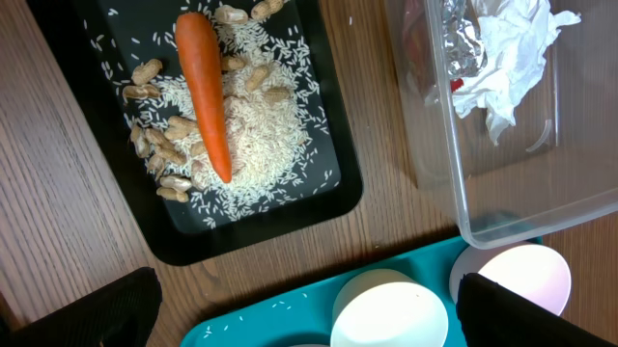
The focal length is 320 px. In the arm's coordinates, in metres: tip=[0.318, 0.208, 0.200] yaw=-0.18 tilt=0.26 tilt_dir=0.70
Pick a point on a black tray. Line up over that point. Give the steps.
Black tray: at (183, 244)
Going straight down, the gripper lands at: (273, 156)
Error right in the image ≈ -0.084 m
Error up in the image ≈ -0.080 m
Image right, in the arm's axes = (cos(yaw), sin(yaw)) = (cos(-0.18), sin(-0.18)) = (0.984, -0.179)
Image up, in the arm's axes = (-sin(yaw), cos(yaw)) = (0.179, 0.984)
Move = error right × image right + error up × image up = -0.084 × (0.984, -0.179) + (-0.080) × (0.179, 0.984) = (-0.097, -0.064) m
Target = tip + move = (0.318, 0.208) + (-0.097, -0.064) = (0.221, 0.144) m
Length of the move = √((-0.097)² + (-0.064)²) = 0.116 m
Already lined up (within 0.02 m)? 0.116 ≥ 0.02, so no
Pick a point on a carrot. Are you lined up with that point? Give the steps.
Carrot: at (196, 37)
Going straight down, the gripper lands at: (273, 156)
Error right in the image ≈ -0.055 m
Error up in the image ≈ 0.096 m
Image right, in the arm's axes = (cos(yaw), sin(yaw)) = (cos(-0.18), sin(-0.18)) = (0.984, -0.179)
Image up, in the arm's axes = (-sin(yaw), cos(yaw)) = (0.179, 0.984)
Move = error right × image right + error up × image up = -0.055 × (0.984, -0.179) + 0.096 × (0.179, 0.984) = (-0.037, 0.104) m
Target = tip + move = (0.318, 0.208) + (-0.037, 0.104) = (0.281, 0.312) m
Length of the move = √((-0.037)² + 0.104²) = 0.110 m
Lined up (within 0.02 m)? 0.110 ≥ 0.02, so no
